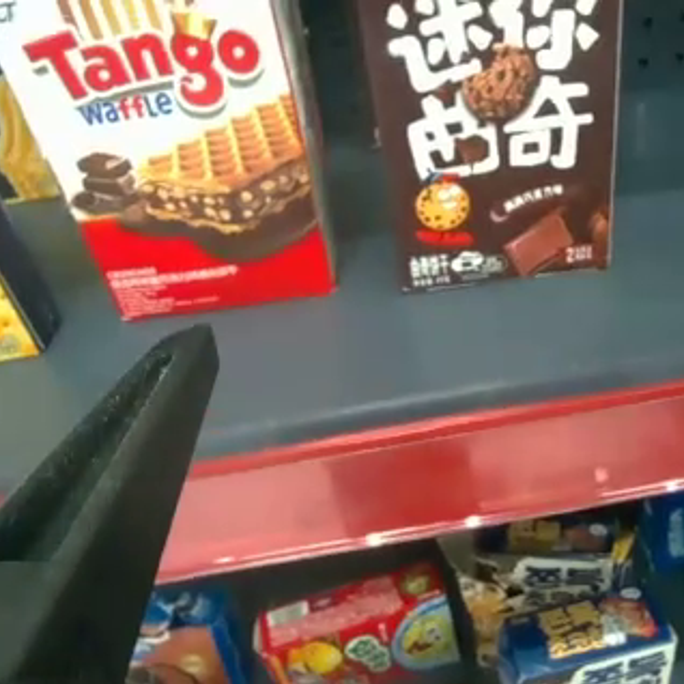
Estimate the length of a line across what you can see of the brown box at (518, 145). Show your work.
True size ~ 9.0 cm
Edge pixels: (381, 145), (614, 145)
Size in the image = 614 - 381 = 233 px
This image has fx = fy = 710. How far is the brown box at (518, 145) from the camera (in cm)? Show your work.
Depth = focal length * true size / size in the image = 710 * 9.0 / 233 = 27.4 cm
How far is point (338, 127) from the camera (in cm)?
45.0
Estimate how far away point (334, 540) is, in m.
0.259
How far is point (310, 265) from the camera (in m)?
0.304
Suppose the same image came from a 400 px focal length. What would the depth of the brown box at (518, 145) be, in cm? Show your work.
Depth = focal length * true size / size in the image = 400 * 9.0 / 233 = 15.5 cm
